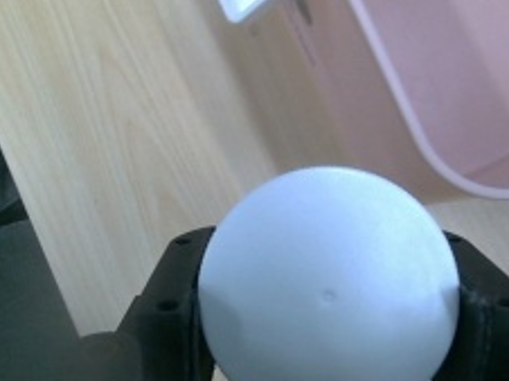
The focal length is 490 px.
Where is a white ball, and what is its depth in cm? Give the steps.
Location: (327, 282)
Edges: (199, 296), (458, 296)
Size in pixels = 458 − 199 = 259 px
Physical size ≈ 4.3 cm
Depth = focal length × physical size ÷ size in pixels = 490 × 4.3 ÷ 259 = 8.1 cm
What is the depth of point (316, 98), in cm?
25.6
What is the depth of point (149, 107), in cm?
26.1
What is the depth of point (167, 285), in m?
0.083
